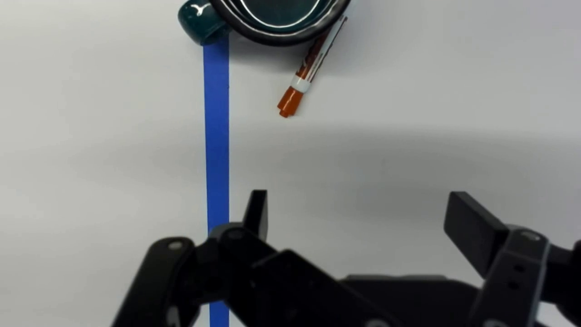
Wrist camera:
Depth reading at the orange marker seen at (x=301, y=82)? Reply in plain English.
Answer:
The camera sees the orange marker seen at (x=301, y=82) at a depth of 308 mm.
